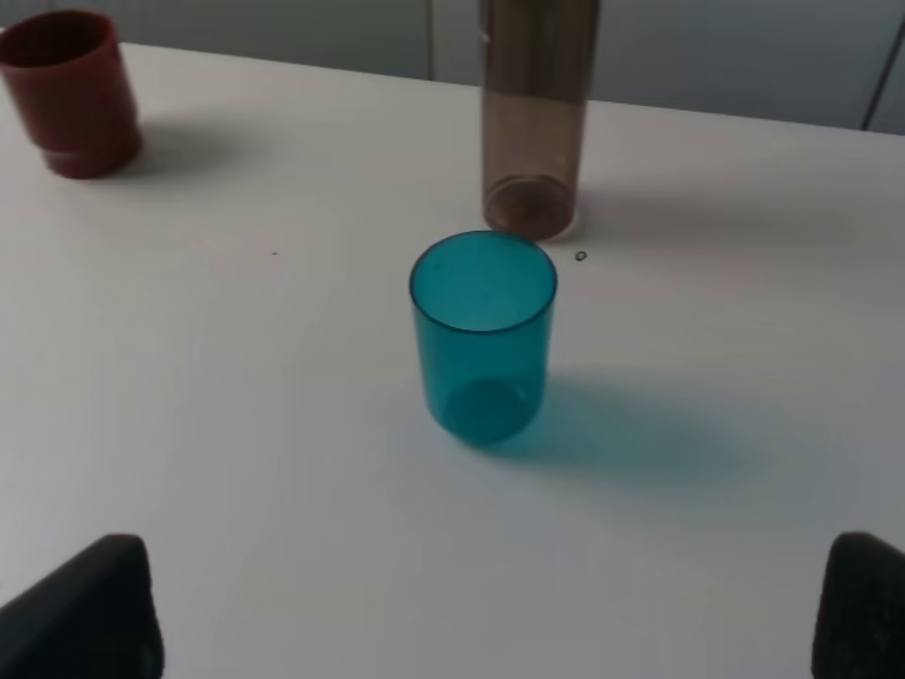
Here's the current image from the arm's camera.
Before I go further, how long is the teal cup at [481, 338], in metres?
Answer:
Around 0.111 m long.
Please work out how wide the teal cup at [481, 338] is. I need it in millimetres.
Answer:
61 mm, roughly.
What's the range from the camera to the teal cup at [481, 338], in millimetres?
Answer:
383 mm, roughly.
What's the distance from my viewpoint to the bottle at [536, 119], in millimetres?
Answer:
I'd estimate 511 mm.
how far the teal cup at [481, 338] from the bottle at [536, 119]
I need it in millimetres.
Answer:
Around 187 mm.
